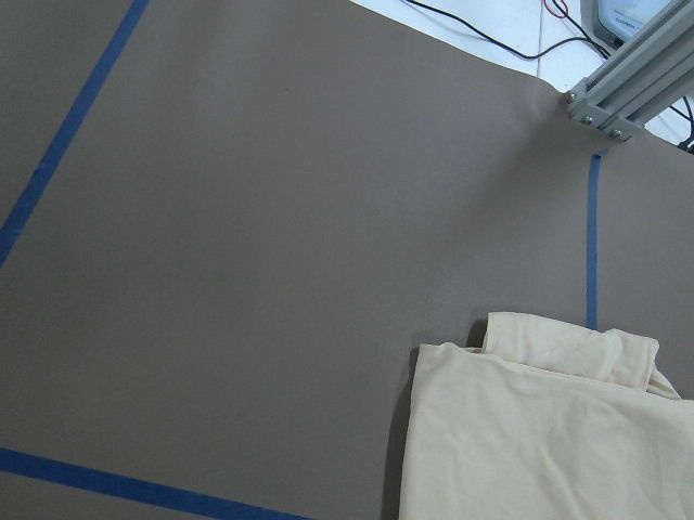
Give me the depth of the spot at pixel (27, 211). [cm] It's 29.3 centimeters away.
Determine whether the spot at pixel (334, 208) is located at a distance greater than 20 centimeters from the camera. yes
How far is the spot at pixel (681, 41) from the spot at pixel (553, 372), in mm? About 267 millimeters, straight-line.
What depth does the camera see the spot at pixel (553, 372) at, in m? Estimated at 0.364 meters.
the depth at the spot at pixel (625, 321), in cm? Depth: 40.8 centimeters.
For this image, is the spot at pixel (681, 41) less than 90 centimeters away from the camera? yes
